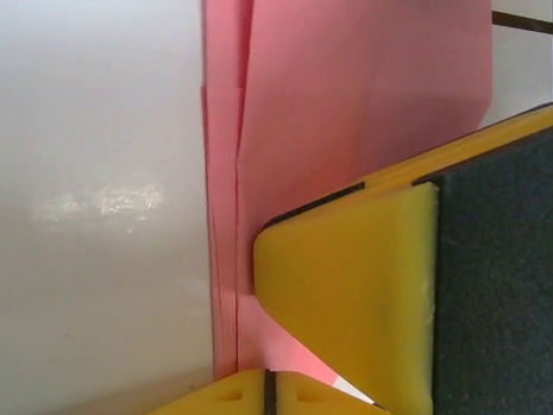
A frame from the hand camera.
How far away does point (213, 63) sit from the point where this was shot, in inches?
3.4 inches

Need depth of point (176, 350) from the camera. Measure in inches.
3.3 inches

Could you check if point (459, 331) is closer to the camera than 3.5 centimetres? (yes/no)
No

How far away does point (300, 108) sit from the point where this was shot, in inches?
3.9 inches

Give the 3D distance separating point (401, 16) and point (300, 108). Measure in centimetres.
4.1 centimetres

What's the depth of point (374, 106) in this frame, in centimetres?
11.3 centimetres

